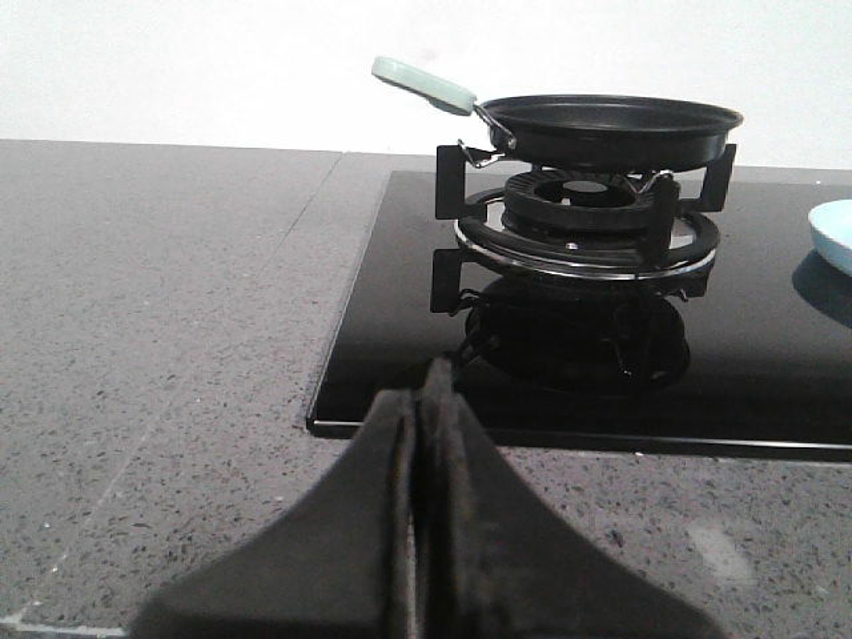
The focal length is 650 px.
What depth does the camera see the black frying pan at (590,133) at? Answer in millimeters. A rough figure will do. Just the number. 358
